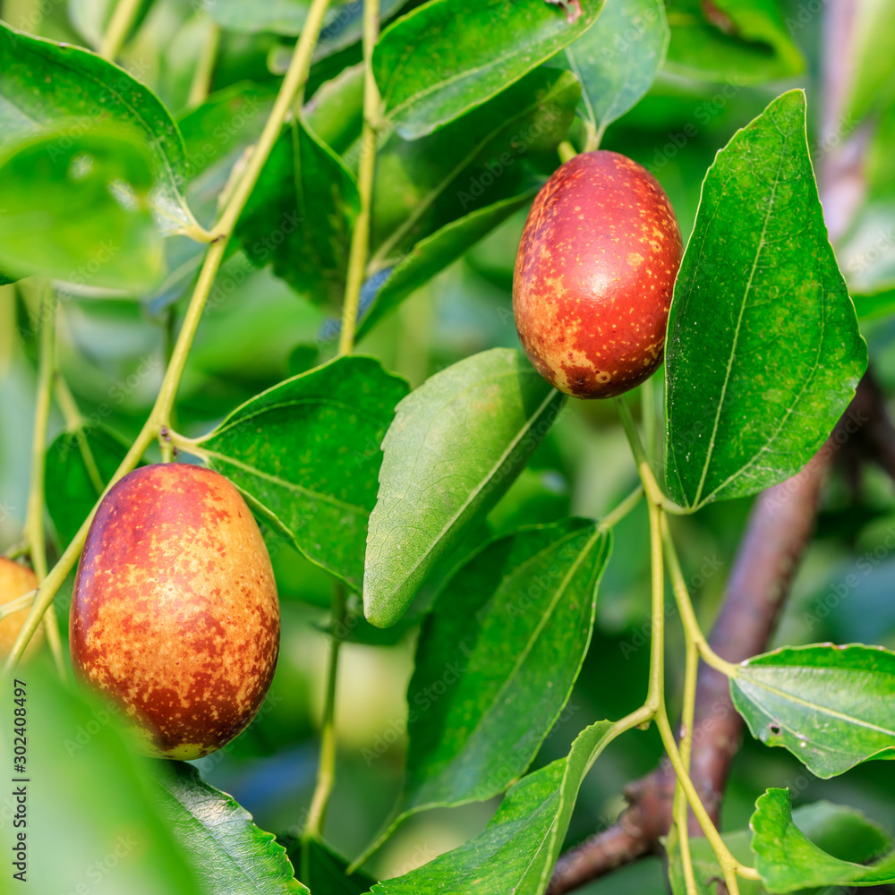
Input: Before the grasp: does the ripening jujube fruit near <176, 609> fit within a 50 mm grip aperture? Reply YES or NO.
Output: YES
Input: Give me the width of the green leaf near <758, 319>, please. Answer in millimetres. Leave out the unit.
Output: 21
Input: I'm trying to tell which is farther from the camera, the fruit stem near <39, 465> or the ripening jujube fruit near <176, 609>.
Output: fruit stem
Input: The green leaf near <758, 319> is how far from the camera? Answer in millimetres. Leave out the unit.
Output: 170
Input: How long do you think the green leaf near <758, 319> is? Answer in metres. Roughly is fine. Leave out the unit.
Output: 0.05
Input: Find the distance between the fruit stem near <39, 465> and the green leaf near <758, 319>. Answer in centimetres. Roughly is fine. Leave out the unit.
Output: 10
